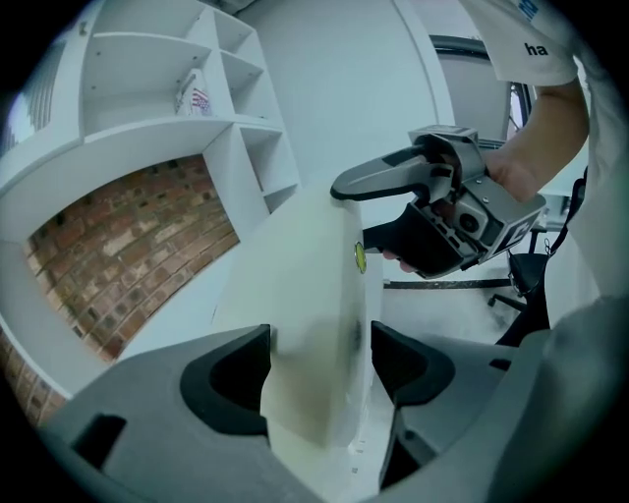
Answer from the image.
Q: Under 40 cm from the camera, pixel (x=338, y=170)? Write 1 for yes and 0 for no.
A: 0
Q: What's the spatial distance between pixel (x=257, y=141) and pixel (x=343, y=129)? Roughly is fine.
A: 39 cm
Q: What's the straight distance from pixel (x=386, y=220) over to pixel (x=259, y=163)? Roughly is fine.
A: 71 cm
